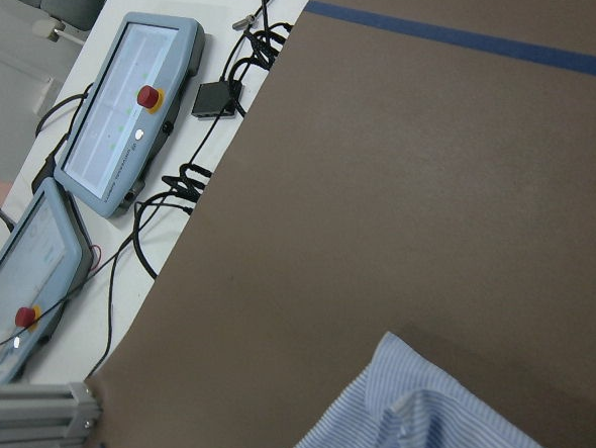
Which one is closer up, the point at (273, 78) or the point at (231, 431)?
point at (231, 431)
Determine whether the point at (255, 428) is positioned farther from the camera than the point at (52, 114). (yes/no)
no
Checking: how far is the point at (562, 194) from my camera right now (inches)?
8.9
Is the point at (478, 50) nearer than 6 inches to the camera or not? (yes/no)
no
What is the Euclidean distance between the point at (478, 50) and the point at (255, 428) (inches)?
10.7
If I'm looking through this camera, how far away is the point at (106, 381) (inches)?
15.8
